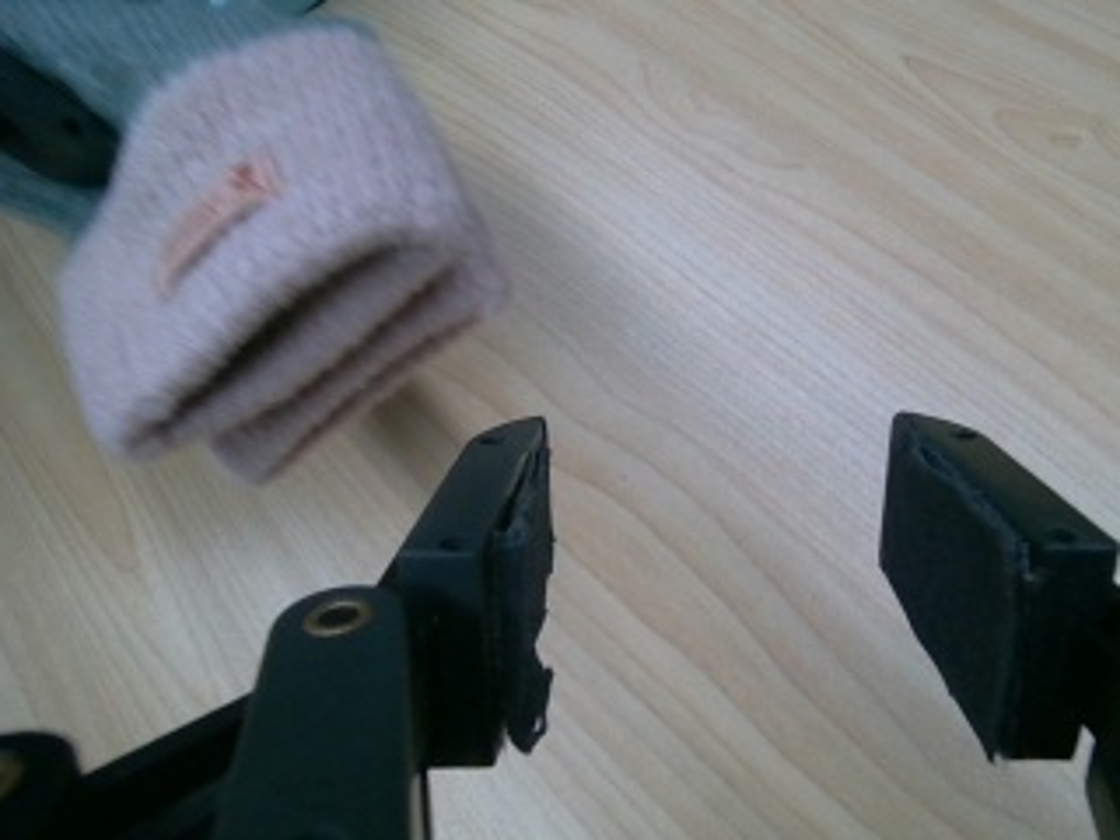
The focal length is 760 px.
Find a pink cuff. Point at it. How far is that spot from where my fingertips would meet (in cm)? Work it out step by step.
Where the fingertips would meet: pixel (713, 464), depth: about 11.2 cm
Pink cuff: pixel (264, 246), depth: about 12.9 cm
Ahead = object depth - fingertip depth = 12.9 - 11.2 = 1.7 cm
Right of the fingertips: about -7.5 cm
Down from the fingertips: about -3.6 cm
Distance = sqrt(ahead^2 + right^2 + down^2) = sqrt(1.7^2 + (-7.5)^2 + (-3.6)^2) = 8.5 cm
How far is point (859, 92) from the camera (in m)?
0.26
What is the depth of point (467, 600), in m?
0.07
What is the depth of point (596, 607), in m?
0.20
